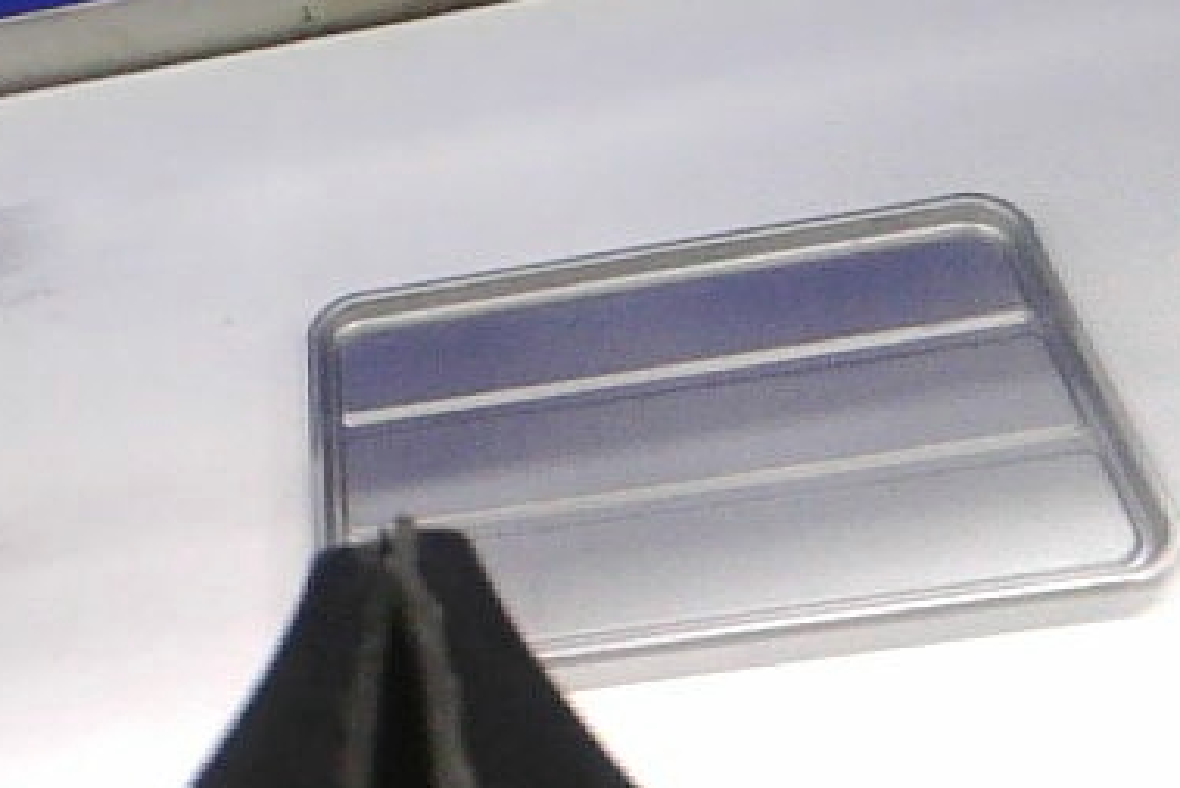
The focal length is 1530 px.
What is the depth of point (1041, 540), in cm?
42.0
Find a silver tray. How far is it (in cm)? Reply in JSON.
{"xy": [783, 437], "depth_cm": 45.8}
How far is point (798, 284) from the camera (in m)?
0.494
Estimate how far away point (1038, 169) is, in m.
0.512
